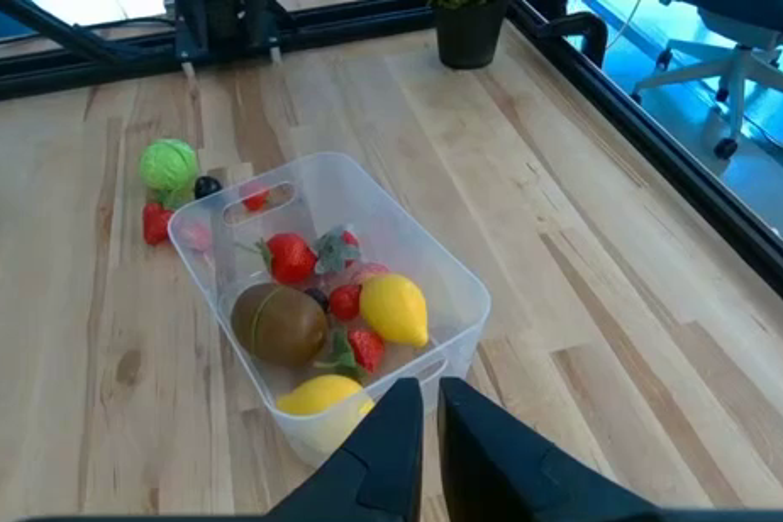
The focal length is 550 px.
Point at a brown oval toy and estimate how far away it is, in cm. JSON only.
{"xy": [278, 319], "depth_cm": 35.5}
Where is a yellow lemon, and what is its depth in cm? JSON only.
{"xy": [392, 297], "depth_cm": 33.1}
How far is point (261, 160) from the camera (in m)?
0.548
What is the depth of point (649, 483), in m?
0.325
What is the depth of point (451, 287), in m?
0.349
